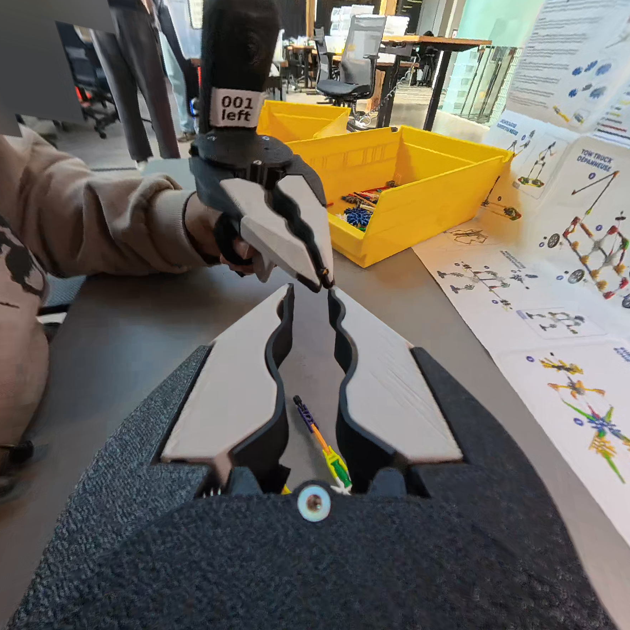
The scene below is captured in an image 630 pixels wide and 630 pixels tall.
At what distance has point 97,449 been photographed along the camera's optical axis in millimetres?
199

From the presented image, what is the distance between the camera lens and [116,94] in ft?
6.614

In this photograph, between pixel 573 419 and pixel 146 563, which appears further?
pixel 573 419

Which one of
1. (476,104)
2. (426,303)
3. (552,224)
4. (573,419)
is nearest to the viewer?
(573,419)

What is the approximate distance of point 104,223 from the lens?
0.986 feet

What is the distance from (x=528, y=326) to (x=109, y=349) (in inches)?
16.51

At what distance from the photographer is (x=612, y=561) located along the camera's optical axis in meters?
0.162

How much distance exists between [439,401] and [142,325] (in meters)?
0.296

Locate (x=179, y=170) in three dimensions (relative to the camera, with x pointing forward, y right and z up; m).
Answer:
(0.624, -0.294, 0.311)

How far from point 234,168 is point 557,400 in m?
0.317

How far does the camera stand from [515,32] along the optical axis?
3927mm

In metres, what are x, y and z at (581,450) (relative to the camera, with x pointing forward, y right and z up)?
(0.209, 0.195, -0.100)

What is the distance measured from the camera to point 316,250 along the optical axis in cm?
17.9

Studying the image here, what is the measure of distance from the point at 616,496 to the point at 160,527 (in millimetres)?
277

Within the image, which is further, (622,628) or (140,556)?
(622,628)

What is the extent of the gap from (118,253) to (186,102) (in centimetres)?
328.7

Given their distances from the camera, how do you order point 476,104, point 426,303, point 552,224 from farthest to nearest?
point 476,104, point 552,224, point 426,303

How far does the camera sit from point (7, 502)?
174 millimetres

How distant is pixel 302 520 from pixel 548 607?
3.7 cm

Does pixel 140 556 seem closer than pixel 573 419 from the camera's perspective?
Yes

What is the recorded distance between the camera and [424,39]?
2.506 m

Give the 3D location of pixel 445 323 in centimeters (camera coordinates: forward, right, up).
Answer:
(30.4, 13.8, -1.0)

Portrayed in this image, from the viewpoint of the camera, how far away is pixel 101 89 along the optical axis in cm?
308.9
